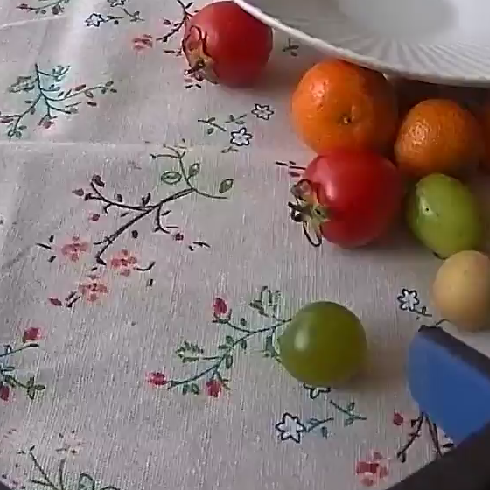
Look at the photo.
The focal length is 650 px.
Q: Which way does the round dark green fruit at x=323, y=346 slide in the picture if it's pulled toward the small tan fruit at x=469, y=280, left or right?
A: right
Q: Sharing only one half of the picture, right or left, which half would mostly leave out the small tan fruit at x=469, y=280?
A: left
